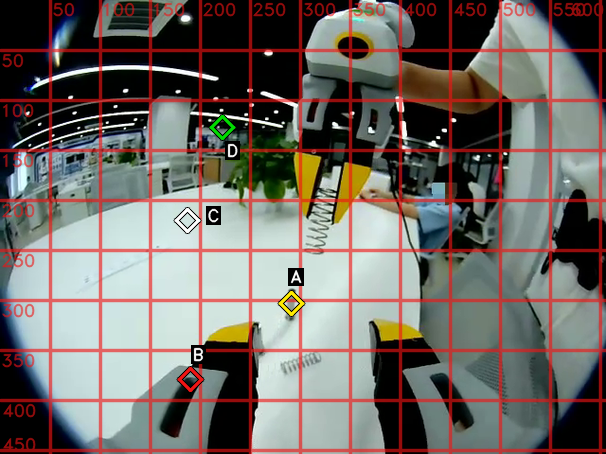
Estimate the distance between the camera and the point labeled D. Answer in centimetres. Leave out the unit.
537.8
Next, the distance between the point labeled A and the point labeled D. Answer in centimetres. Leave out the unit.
673.1
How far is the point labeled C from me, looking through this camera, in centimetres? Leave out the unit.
60.4
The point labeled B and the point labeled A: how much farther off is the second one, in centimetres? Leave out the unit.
23.8
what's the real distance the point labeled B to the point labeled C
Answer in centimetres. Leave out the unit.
68.0
